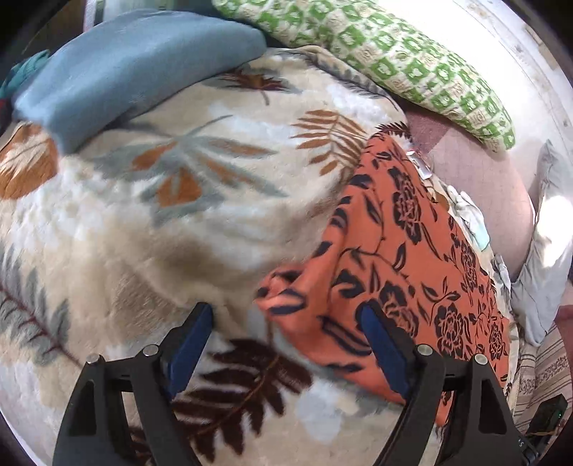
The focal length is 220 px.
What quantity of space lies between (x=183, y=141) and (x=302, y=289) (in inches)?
5.91

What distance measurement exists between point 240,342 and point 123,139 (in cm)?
17.9

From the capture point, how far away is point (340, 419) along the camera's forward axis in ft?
0.38

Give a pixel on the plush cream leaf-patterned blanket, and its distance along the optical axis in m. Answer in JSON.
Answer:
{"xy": [161, 215], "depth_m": 0.109}

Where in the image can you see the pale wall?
(530, 72)

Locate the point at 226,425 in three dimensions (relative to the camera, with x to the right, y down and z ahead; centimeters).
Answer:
(-3.4, 10.3, 9.2)

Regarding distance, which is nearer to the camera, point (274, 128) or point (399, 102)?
point (274, 128)

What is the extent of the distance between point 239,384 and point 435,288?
19.6 centimetres

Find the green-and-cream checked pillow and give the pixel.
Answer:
(394, 61)

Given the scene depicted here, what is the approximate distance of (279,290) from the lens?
117 mm

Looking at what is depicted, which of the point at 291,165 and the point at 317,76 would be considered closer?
the point at 291,165

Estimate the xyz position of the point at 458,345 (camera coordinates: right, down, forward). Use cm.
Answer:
(19.2, 10.9, 16.8)

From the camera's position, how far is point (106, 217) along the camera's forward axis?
9.7 centimetres

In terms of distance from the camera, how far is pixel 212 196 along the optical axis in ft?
0.47

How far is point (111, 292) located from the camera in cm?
8.6

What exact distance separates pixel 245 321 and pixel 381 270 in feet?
0.35

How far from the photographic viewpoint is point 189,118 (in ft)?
0.55

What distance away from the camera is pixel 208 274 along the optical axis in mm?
113

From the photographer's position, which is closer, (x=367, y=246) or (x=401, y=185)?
(x=367, y=246)

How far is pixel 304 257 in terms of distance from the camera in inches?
6.20
